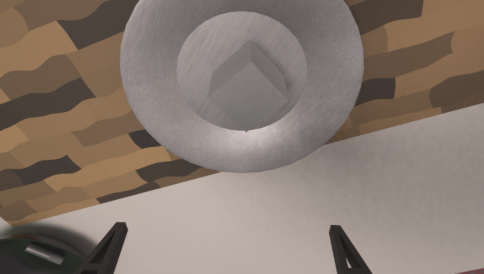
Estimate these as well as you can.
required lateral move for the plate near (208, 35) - left
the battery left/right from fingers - 0.240 m left
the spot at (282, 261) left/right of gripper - right
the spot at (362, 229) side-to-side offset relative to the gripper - 0.145 m right
